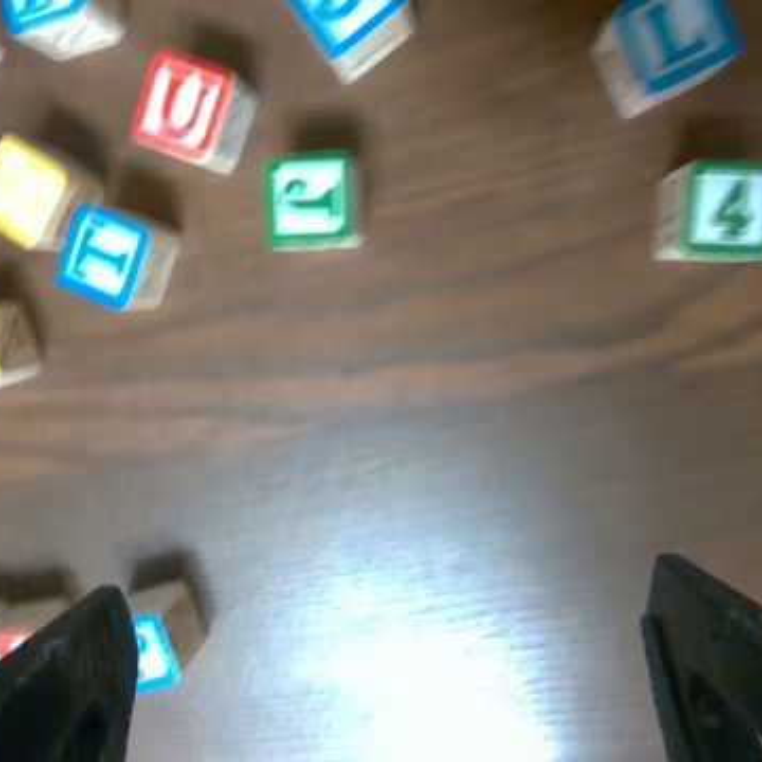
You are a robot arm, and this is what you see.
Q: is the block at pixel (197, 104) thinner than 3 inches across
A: Yes.
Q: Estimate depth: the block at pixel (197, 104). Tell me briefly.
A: I'd estimate 9.4 inches.
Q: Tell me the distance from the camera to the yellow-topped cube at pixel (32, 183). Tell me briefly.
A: 9.9 inches or so.
